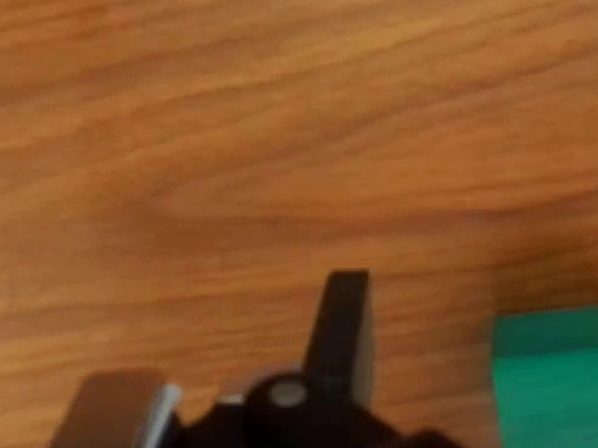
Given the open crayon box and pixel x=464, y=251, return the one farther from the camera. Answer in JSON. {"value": null}
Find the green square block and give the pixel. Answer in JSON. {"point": [570, 408]}
